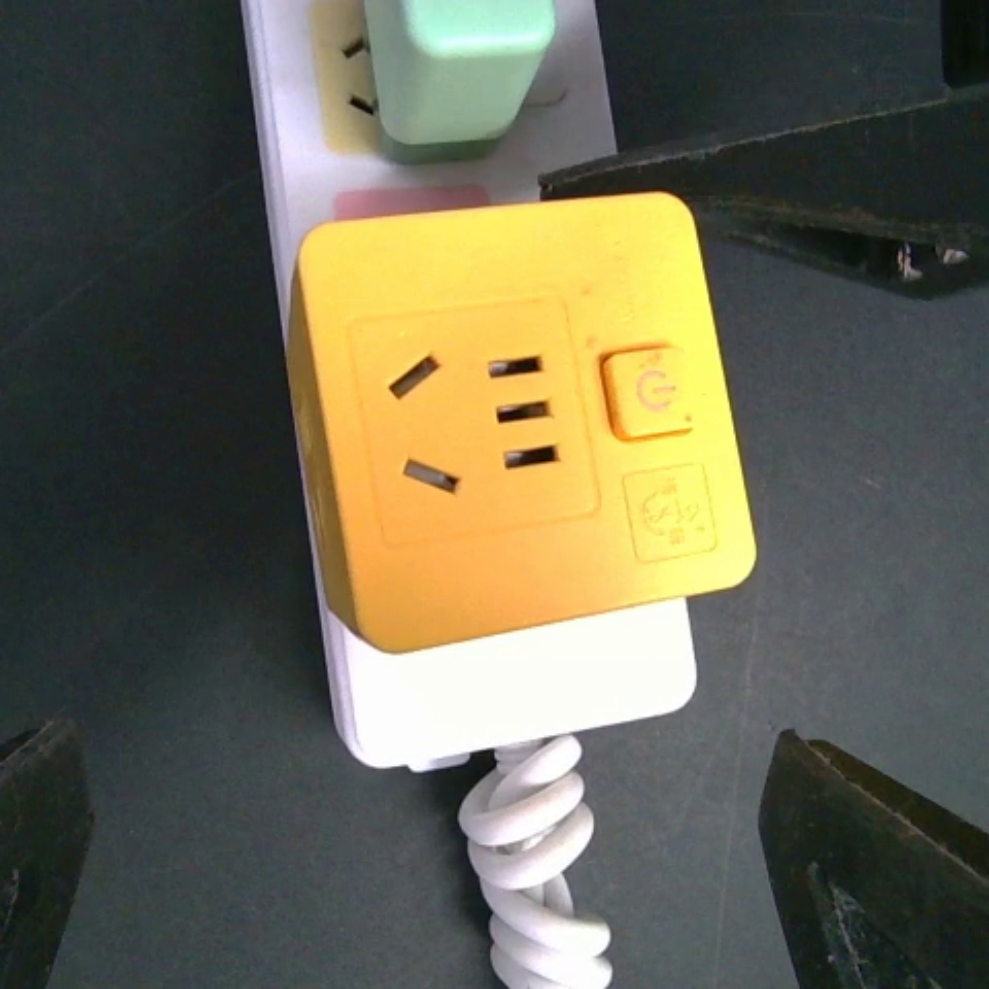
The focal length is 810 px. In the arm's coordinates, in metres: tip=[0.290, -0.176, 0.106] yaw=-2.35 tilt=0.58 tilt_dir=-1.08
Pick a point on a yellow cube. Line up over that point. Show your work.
Yellow cube: pixel (514, 441)
Going straight down, the gripper lands at: (366, 699)
Offset right in the picture ≈ 0.015 m
Offset up in the picture ≈ 0.043 m
Picture right, in the arm's axes = (cos(yaw), sin(yaw)) = (cos(-2.35), sin(-2.35)) = (-0.703, -0.711)
Picture up, in the arm's axes = (-sin(yaw), cos(yaw)) = (0.711, -0.703)
Move = offset right * picture right + offset up * picture up = 0.015 * (-0.703, -0.711) + 0.043 * (0.711, -0.703) = (0.020, -0.041) m
Target = tip + move = (0.290, -0.176) + (0.020, -0.041) = (0.310, -0.217) m
Distance to move = sqrt(0.020^2 + (-0.041)^2) = 0.046 m
Already lined up (within 0.02 m)? 0.046 >= 0.02, so no
